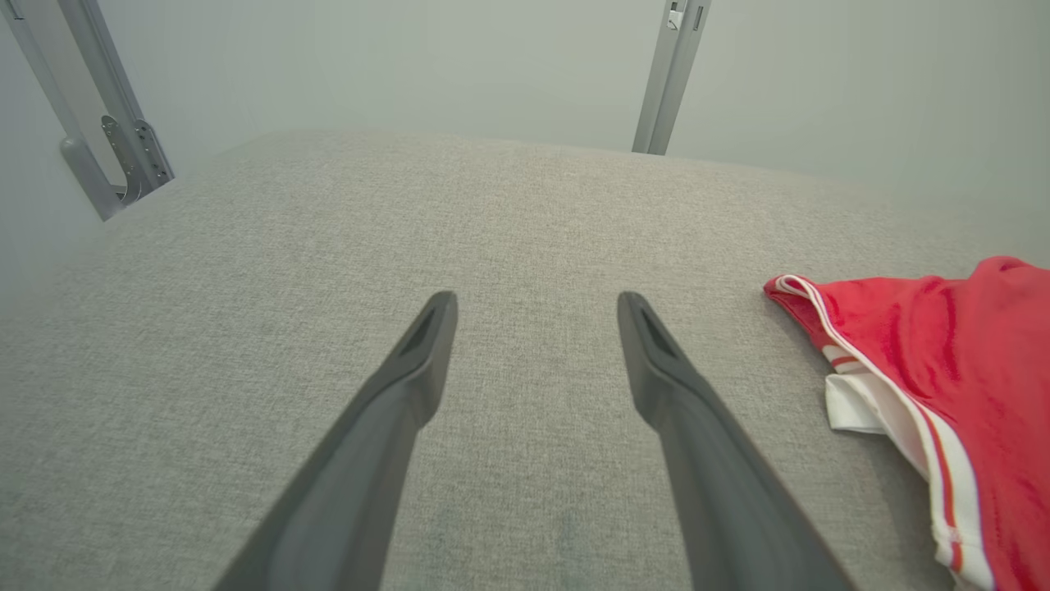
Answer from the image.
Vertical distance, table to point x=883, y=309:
2.3 centimeters
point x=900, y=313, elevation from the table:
2.5 centimeters
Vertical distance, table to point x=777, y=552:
11.1 centimeters
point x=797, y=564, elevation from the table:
11.2 centimeters
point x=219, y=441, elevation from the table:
0.0 centimeters
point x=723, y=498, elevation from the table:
10.8 centimeters
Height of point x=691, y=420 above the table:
10.6 centimeters
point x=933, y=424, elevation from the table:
2.8 centimeters
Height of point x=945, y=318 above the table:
2.5 centimeters
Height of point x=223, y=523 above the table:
0.0 centimeters
